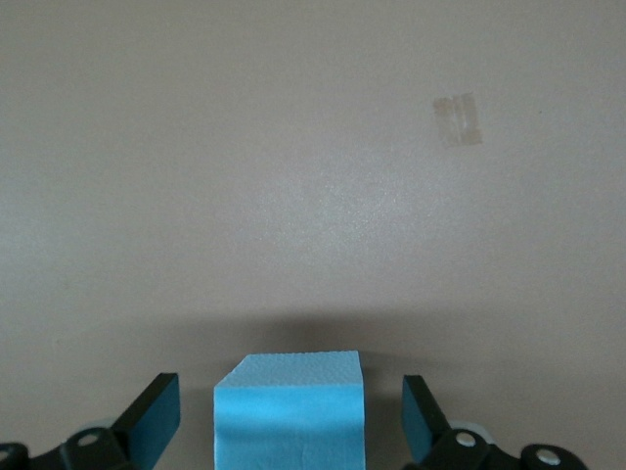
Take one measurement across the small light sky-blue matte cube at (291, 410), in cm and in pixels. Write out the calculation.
True size ≈ 5.3 cm
Opposite edges: (214, 410), (363, 410)
Size in the image = 363 - 214 = 149 px
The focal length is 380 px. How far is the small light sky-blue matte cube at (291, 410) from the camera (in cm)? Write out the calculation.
Depth = focal length × true size / size in the image = 380 × 5.3 / 149 = 13.5 cm
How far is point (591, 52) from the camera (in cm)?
19.2
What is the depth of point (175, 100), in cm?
20.2
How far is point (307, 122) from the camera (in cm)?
19.8
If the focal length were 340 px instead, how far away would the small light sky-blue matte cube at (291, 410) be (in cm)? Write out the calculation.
Depth = focal length × true size / size in the image = 340 × 5.3 / 149 = 12.1 cm
